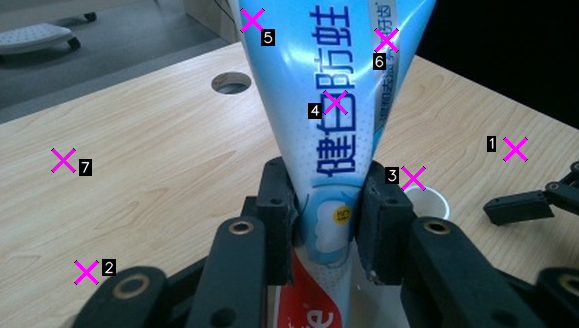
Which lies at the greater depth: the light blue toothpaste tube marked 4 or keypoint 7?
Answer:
keypoint 7
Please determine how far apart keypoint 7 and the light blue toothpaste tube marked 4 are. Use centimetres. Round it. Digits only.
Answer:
30
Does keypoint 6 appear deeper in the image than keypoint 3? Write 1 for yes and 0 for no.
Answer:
0
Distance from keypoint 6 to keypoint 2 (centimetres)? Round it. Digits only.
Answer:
24
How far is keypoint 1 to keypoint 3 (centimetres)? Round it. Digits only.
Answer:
13
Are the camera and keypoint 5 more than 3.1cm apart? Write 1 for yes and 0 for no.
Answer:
1
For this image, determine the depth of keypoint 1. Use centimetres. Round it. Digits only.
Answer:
31
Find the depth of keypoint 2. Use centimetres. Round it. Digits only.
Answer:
21
